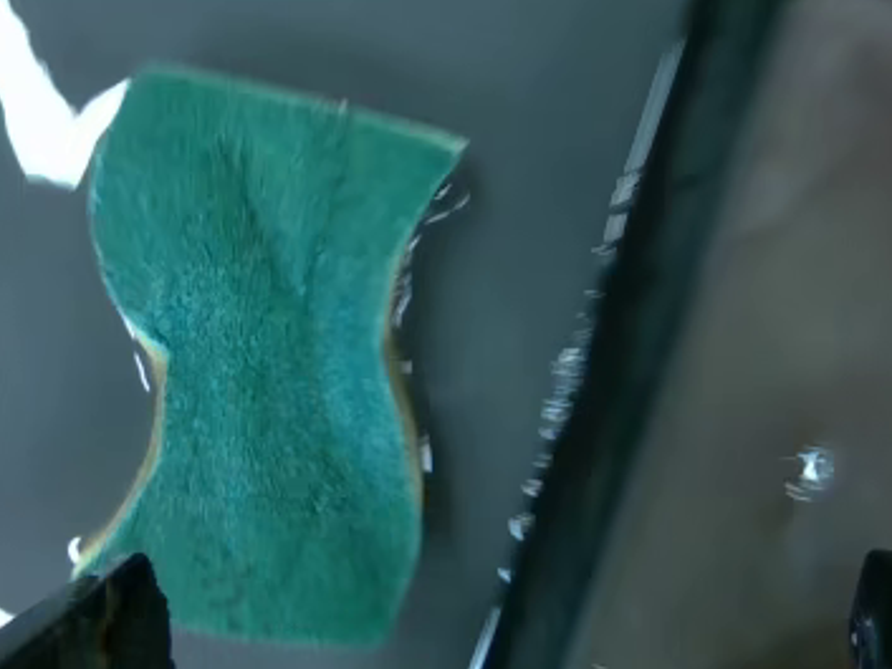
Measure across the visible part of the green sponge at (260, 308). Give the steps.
Real size ≈ 11.7 cm
Opposite edges: (226, 635), (284, 92)
Size in the image = √((284 - 226)² + (635 - 92)²) = 546 px
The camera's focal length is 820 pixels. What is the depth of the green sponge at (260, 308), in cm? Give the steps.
Depth = focal length · real size / size in the image = 820 · 11.7 / 546 = 17.6 cm
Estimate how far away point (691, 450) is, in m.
0.225
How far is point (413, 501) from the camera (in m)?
0.187
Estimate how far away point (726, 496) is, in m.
0.230
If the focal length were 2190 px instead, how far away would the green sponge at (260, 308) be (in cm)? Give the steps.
Depth = focal length · real size / size in the image = 2190 · 11.7 / 546 = 46.9 cm
